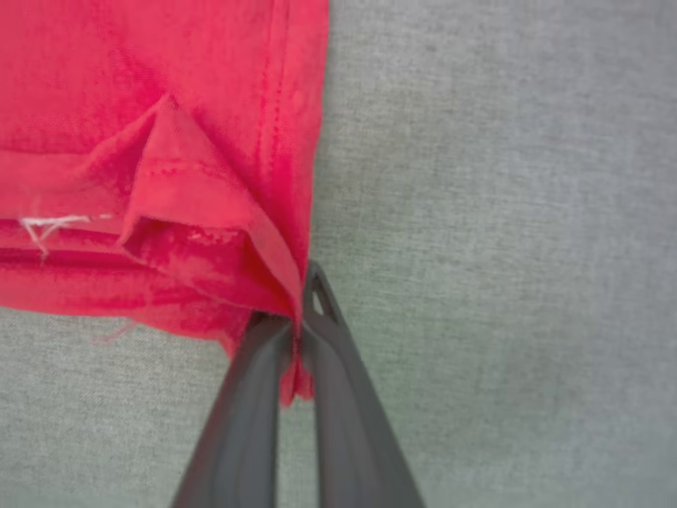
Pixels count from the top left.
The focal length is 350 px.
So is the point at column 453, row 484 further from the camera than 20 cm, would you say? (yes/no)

No.

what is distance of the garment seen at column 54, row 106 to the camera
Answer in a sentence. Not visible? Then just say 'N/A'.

I'd say 10.3 cm.

